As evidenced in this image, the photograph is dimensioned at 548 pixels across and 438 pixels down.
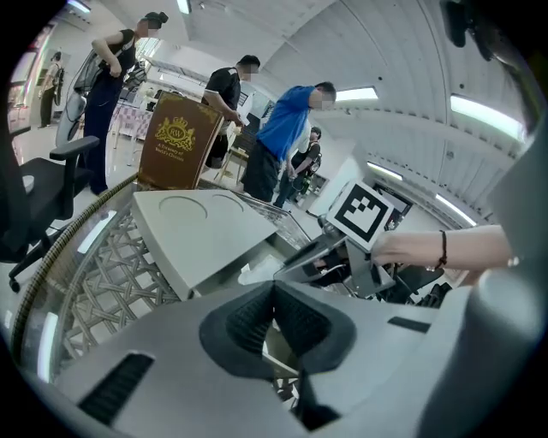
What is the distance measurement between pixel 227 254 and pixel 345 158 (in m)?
4.35

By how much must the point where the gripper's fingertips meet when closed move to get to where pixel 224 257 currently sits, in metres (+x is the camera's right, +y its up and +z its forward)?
(-0.071, 0.001, 0.051)

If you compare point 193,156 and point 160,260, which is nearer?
point 160,260

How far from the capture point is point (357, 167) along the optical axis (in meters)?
3.69

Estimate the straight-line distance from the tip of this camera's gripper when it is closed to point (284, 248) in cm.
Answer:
20.5

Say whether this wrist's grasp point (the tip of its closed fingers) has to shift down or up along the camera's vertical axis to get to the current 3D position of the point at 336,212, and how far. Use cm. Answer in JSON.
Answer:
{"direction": "up", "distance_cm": 6.0}

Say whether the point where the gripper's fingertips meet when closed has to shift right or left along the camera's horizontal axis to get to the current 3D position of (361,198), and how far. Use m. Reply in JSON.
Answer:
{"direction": "right", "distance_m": 0.097}

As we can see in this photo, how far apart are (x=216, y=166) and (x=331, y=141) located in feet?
13.49

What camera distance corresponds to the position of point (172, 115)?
7.56 inches

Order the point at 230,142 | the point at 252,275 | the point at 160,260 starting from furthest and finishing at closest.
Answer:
1. the point at 230,142
2. the point at 252,275
3. the point at 160,260

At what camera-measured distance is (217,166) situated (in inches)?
53.99

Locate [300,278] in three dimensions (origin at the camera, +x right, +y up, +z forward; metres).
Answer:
(0.040, -0.085, 0.171)

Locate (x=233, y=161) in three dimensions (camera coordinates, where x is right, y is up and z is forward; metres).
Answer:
(-1.114, 1.618, 3.401)

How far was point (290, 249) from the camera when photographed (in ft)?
1.01

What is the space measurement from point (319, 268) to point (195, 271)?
15.4 cm

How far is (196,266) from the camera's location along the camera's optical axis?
12.7 centimetres

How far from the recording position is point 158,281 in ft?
0.41

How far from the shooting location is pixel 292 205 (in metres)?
4.02

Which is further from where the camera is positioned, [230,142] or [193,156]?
[230,142]

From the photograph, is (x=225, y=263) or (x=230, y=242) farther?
(x=230, y=242)

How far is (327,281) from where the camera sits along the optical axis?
19.4 centimetres

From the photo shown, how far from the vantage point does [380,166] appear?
2916 mm

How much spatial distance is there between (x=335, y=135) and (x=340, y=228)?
16.153 feet

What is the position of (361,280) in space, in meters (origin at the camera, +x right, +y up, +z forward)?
(0.125, -0.087, 0.150)

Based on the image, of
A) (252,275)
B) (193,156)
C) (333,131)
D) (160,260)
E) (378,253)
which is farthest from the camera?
(333,131)

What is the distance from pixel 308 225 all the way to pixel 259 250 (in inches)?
124.73

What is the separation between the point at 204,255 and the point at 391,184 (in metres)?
5.82
